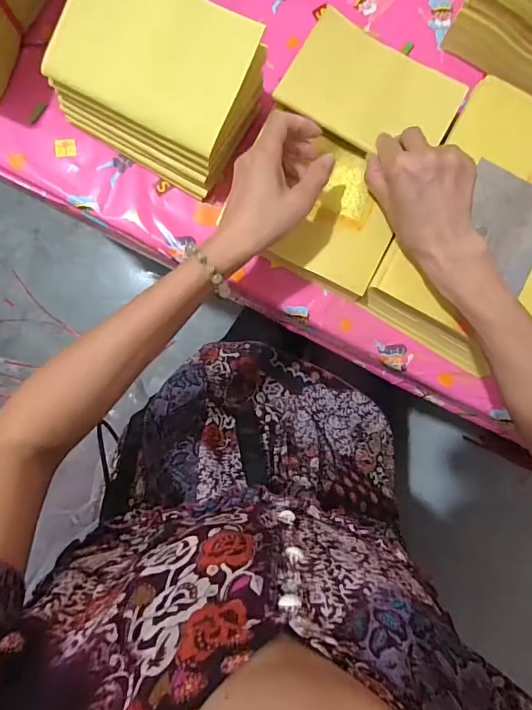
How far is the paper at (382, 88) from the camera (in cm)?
42.8
